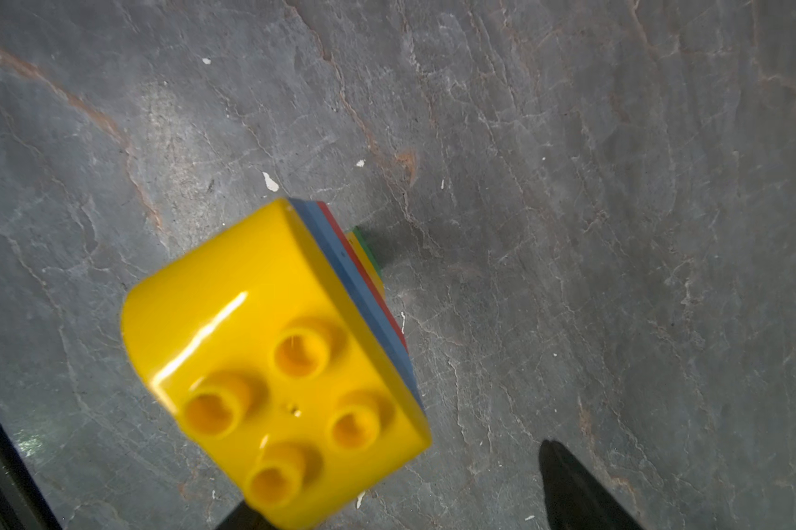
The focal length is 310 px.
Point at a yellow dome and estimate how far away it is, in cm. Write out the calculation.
Pixel: (261, 349)
Edges: (191, 251), (350, 500)
Size in pixels = √((350 − 191)² + (500 − 251)²) = 295 px
True size ≈ 5.7 cm
Distance from the camera = focal length × true size ÷ size in pixels = 310 × 5.7 ÷ 295 = 6.0 cm
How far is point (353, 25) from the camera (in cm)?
17.8
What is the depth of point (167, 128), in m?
0.172
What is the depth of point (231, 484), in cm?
22.1
